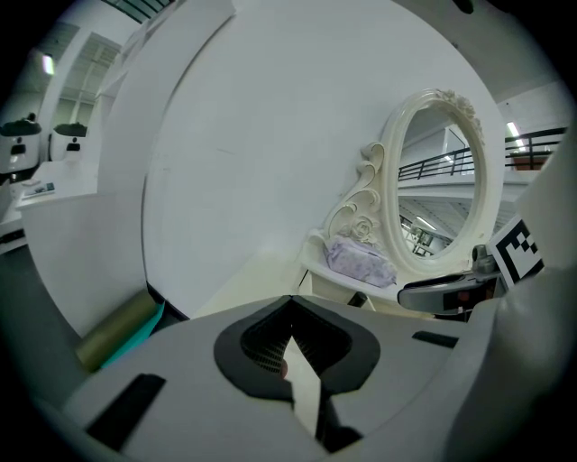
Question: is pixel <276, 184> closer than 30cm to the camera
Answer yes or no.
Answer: no

